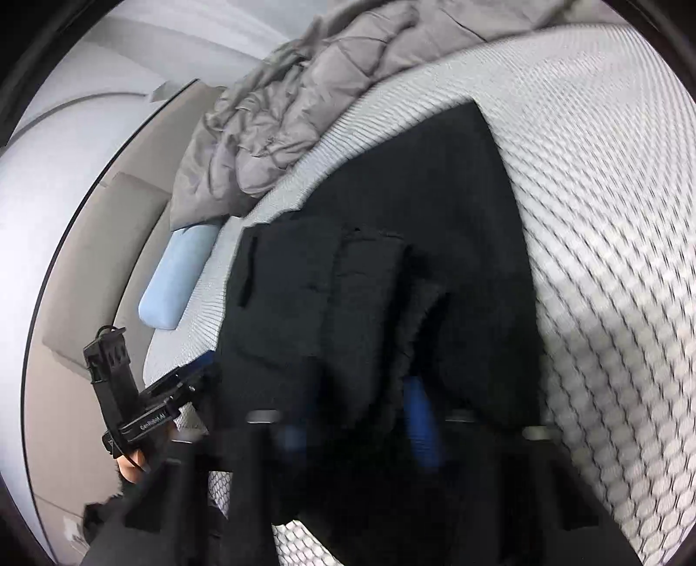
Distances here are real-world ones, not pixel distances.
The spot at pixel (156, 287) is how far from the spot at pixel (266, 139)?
Roughly 592 mm in a straight line.

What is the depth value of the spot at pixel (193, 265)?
It's roughly 728 mm from the lens.

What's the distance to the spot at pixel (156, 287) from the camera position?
The camera is 712 mm from the spot at pixel (156, 287).

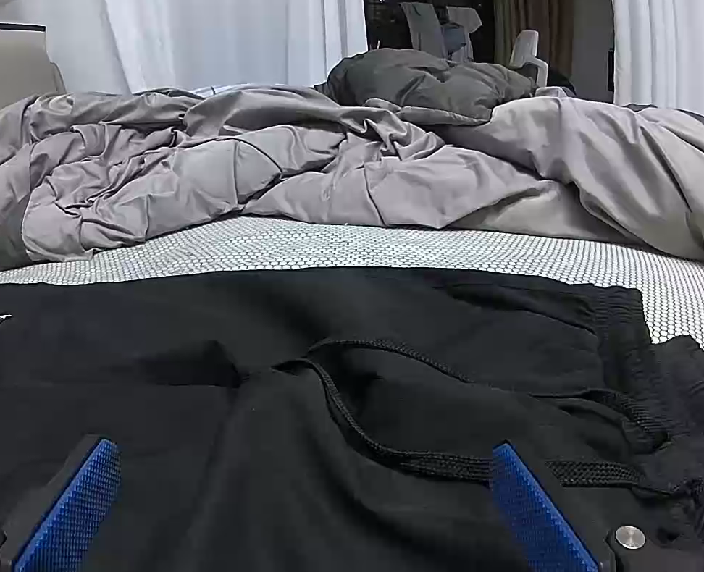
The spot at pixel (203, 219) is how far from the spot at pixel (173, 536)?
Roughly 616 mm in a straight line.

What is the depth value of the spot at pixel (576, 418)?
It's roughly 217 mm from the lens.

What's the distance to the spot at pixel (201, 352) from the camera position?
The camera is 283 mm from the spot at pixel (201, 352).

